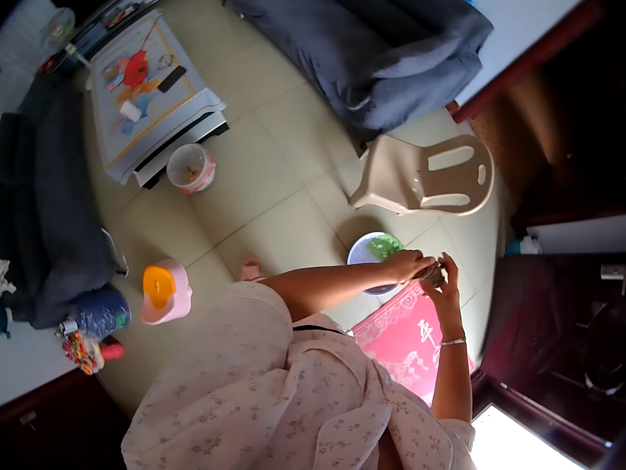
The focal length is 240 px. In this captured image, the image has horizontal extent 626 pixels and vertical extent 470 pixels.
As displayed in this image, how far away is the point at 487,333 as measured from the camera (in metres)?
1.388

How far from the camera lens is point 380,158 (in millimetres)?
1038

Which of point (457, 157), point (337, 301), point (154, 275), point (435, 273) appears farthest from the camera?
point (154, 275)

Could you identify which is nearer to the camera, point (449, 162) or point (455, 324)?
point (455, 324)

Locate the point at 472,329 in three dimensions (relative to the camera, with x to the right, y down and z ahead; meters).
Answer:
(1.183, 0.706, 1.408)

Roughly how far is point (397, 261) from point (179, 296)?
3.766 feet

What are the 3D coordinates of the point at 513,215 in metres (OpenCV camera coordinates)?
(1.571, -0.144, 1.404)

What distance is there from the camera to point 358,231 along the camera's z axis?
1315mm

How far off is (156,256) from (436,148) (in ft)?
5.877

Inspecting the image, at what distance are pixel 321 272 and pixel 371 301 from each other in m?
1.076

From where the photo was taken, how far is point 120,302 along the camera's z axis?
1114 millimetres

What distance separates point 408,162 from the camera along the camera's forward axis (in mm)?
1053

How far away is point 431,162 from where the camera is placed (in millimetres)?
1007

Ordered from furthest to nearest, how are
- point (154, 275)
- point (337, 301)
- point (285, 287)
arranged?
point (154, 275) > point (337, 301) > point (285, 287)

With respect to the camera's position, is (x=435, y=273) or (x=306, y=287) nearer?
(x=306, y=287)

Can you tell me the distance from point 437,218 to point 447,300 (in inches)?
43.79

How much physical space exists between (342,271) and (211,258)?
1122 millimetres

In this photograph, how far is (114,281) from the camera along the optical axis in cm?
119.5

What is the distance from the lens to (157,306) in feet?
3.582

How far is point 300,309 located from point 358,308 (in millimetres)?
1077

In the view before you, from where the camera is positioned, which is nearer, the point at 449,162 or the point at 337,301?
the point at 337,301

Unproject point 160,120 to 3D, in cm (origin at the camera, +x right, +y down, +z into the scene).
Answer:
(-70.5, -52.7, 85.5)

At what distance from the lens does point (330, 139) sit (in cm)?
127.8
